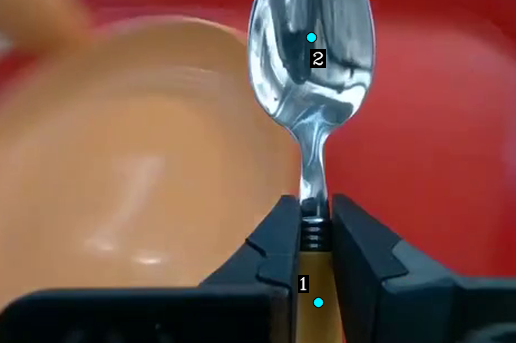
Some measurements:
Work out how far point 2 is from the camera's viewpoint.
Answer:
4.2 inches.
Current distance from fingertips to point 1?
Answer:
1.1 inches.
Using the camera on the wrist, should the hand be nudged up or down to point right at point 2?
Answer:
Up.
